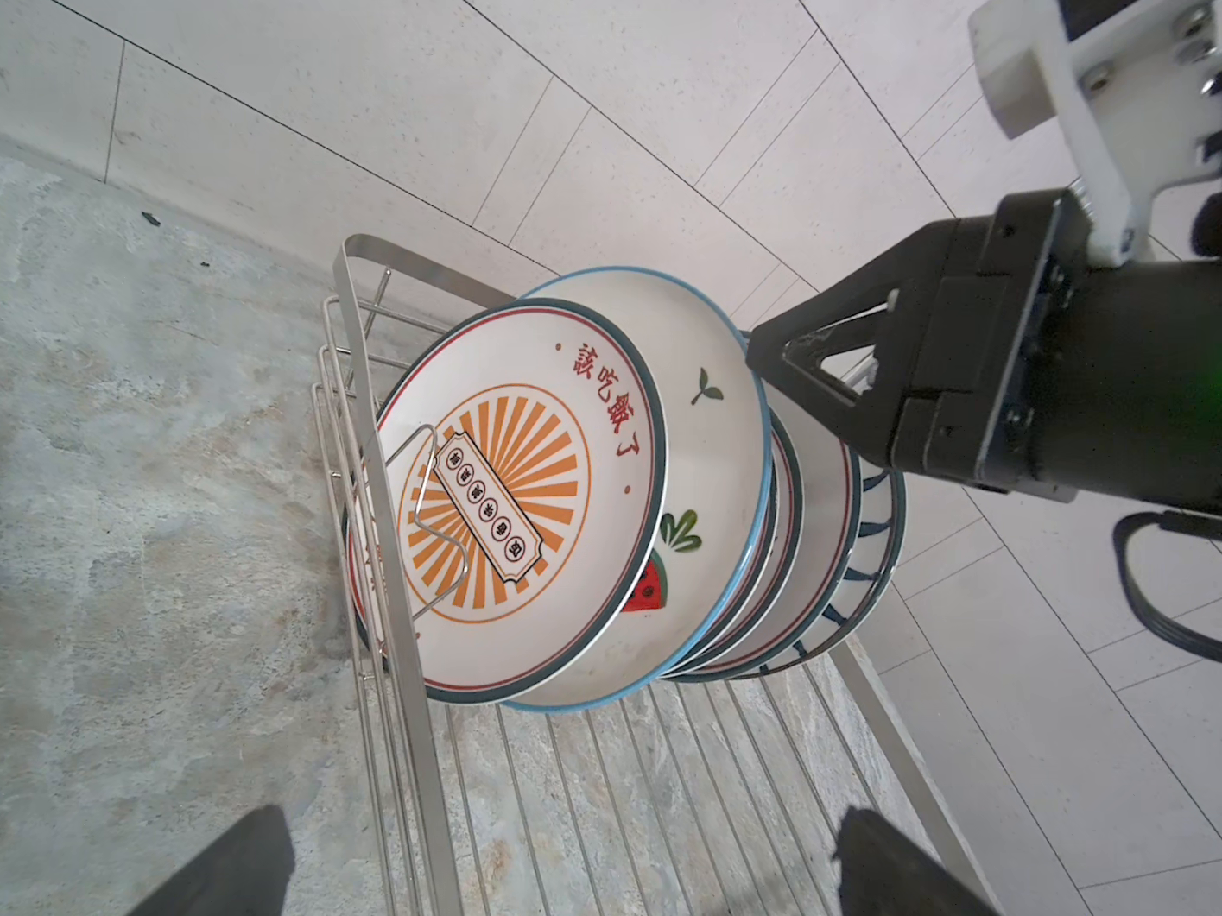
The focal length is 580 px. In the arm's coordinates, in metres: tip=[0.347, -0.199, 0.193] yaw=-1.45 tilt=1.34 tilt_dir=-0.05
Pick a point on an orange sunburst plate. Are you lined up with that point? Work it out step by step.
Orange sunburst plate: at (522, 494)
Where the gripper would land, going straight down: below the image
Error right in the image ~ 0.033 m
Error up in the image ~ 0.166 m
Image right, in the arm's axes = (cos(yaw), sin(yaw)) = (cos(-1.45), sin(-1.45)) = (0.121, -0.993)
Image up, in the arm's axes = (-sin(yaw), cos(yaw)) = (0.993, 0.121)
Move = error right * image right + error up * image up = 0.033 * (0.121, -0.993) + 0.166 * (0.993, 0.121) = (0.169, -0.013) m
New position = tip + move = (0.347, -0.199) + (0.169, -0.013) = (0.516, -0.212) m
Length of the move = sqrt(0.169**2 + (-0.013)**2) = 0.169 m
Lined up (within 0.02 m)? 0.169 >= 0.02, so no
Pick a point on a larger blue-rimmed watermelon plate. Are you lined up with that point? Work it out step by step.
Larger blue-rimmed watermelon plate: at (710, 458)
Where the gripper would land, going straight down: below the image
Error right in the image ~ 0.085 m
Error up in the image ~ 0.157 m
Image right, in the arm's axes = (cos(yaw), sin(yaw)) = (cos(-1.45), sin(-1.45)) = (0.121, -0.993)
Image up, in the arm's axes = (-sin(yaw), cos(yaw)) = (0.993, 0.121)
Move = error right * image right + error up * image up = 0.085 * (0.121, -0.993) + 0.157 * (0.993, 0.121) = (0.166, -0.065) m
New position = tip + move = (0.347, -0.199) + (0.166, -0.065) = (0.513, -0.264) m
Length of the move = sqrt(0.166**2 + (-0.065)**2) = 0.178 m
Lined up (within 0.02 m)? 0.178 >= 0.02, so no
